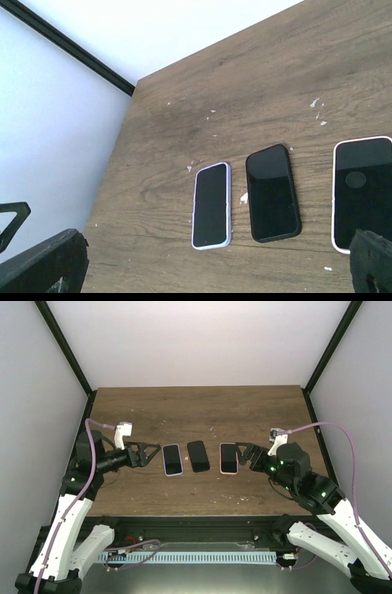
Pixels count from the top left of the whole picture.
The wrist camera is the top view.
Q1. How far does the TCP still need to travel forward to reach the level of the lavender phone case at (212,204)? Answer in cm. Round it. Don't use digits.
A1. Thirty-three centimetres.

